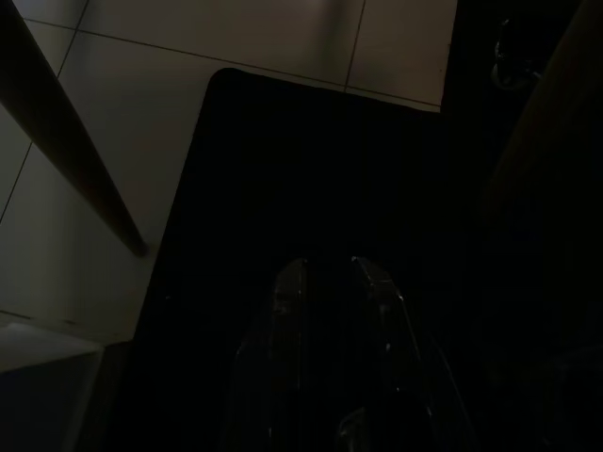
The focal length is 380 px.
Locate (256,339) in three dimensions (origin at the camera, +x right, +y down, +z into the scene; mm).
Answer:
(-8, 21, 71)

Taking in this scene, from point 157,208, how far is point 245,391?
692 mm

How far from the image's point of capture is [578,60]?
0.325m

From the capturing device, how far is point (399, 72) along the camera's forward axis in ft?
2.488

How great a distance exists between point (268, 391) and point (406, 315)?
3.0 centimetres

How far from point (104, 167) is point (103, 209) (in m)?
0.086

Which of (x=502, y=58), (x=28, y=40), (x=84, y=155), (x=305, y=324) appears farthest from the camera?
(x=502, y=58)

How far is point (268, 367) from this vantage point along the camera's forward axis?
64mm

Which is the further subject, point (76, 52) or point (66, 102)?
point (76, 52)

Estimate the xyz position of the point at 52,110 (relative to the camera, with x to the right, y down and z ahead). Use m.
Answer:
(-0.214, -0.099, 0.321)

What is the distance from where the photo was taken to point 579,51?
1.044 feet

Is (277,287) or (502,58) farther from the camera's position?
(502,58)

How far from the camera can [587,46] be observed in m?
0.311

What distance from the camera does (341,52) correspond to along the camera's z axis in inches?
30.37

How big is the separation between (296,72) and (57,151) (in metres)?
0.514

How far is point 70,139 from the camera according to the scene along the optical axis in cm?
36.2

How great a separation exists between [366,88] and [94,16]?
59.3 cm

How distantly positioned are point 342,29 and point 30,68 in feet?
2.134

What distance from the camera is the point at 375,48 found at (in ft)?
2.524

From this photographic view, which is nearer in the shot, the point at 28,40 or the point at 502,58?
the point at 28,40

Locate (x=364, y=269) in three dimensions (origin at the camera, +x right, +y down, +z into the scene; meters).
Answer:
(0.014, 0.010, 0.086)

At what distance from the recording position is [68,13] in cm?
79.3

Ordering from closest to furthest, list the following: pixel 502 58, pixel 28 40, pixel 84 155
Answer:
pixel 28 40 < pixel 84 155 < pixel 502 58
